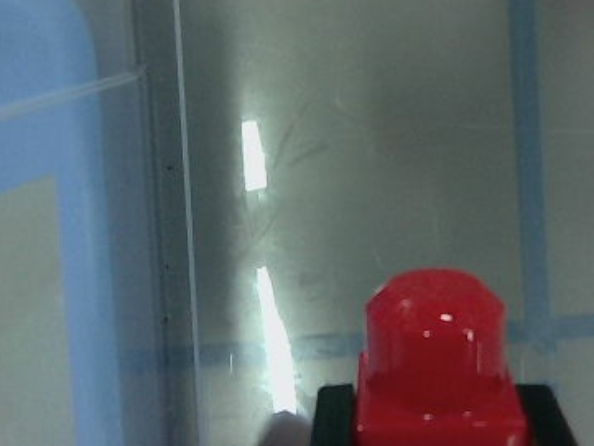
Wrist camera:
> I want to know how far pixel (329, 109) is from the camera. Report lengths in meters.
~0.284 m
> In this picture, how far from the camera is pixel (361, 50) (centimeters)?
~27.8 cm
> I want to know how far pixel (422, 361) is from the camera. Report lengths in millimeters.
~130 mm
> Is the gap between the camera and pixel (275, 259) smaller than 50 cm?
yes
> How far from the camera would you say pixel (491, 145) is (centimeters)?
~28.3 cm
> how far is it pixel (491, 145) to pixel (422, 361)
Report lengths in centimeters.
~17.0 cm
